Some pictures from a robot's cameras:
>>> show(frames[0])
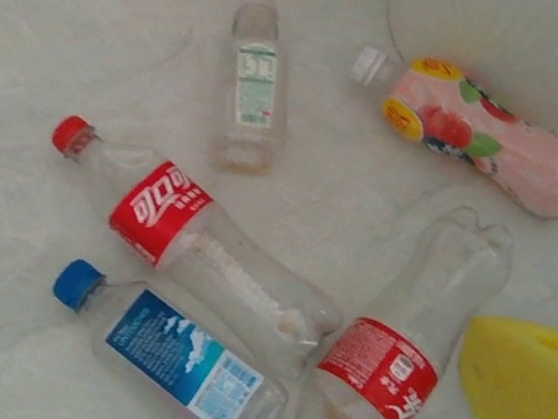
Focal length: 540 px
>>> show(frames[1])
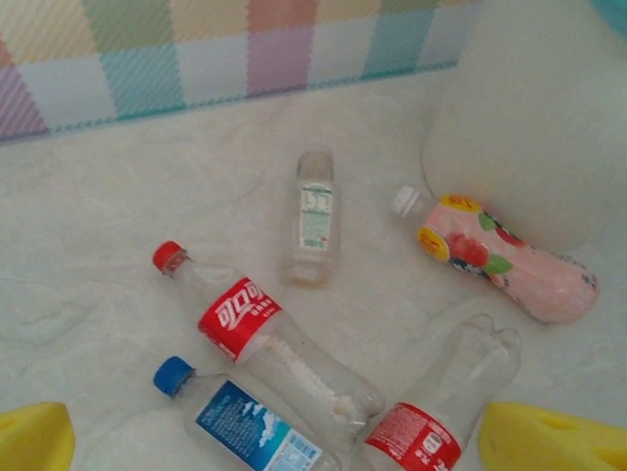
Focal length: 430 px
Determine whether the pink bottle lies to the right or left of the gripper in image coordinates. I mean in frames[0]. Right
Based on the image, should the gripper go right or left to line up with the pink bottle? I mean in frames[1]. Right
